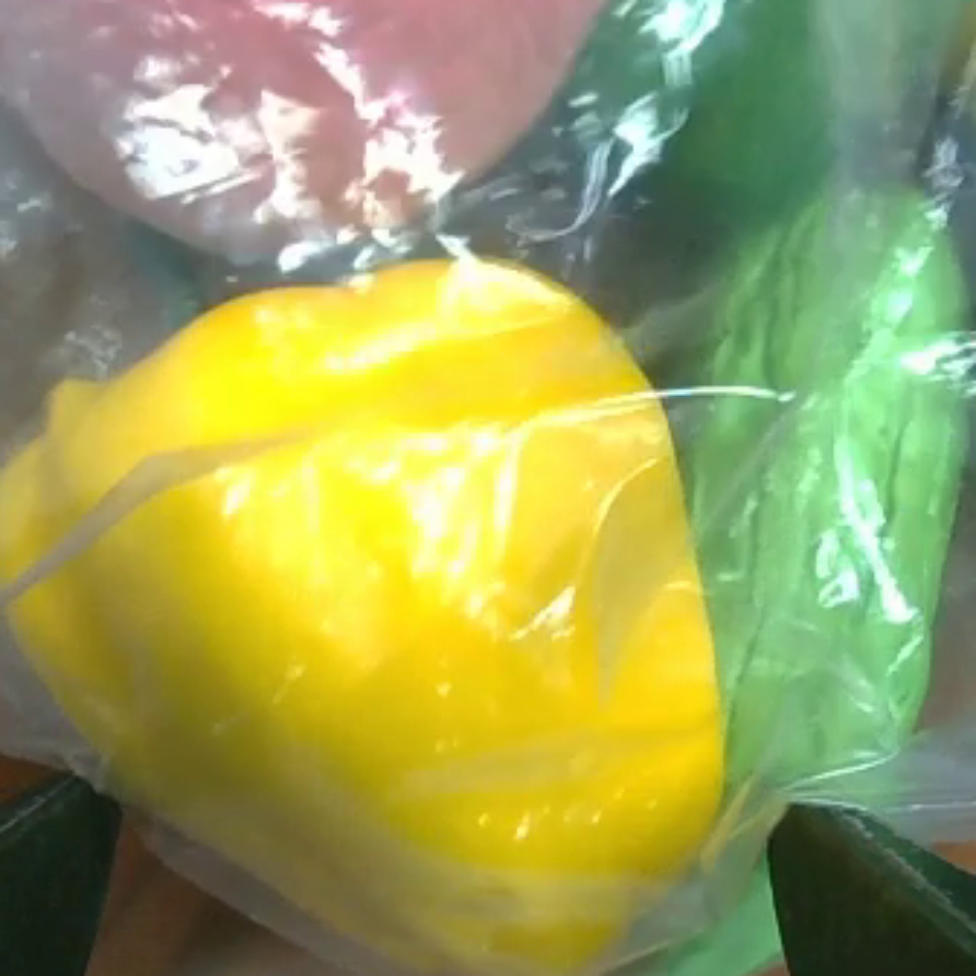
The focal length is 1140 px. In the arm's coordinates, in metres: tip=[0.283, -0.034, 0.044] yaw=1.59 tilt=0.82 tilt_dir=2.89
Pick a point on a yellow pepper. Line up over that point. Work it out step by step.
Yellow pepper: at (344, 564)
Spot straight below the gripper: (438, 803)
Offset right in the image ≈ -0.016 m
Offset up in the image ≈ 0.031 m
Image right, in the arm's axes = (cos(yaw), sin(yaw)) = (cos(1.59), sin(1.59)) = (-0.019, 1.000)
Image up, in the arm's axes = (-sin(yaw), cos(yaw)) = (-1.000, -0.019)
Move = offset right × image right + offset up × image up = -0.016 × (-0.019, 1.000) + 0.031 × (-1.000, -0.019) = (-0.031, -0.017) m
New position = tip + move = (0.283, -0.034) + (-0.031, -0.017) = (0.252, -0.051) m
Length of the move = √((-0.031)² + (-0.017)²) = 0.035 m
Lined up before moving (within 0.02 m)? 0.035 ≥ 0.02, so no
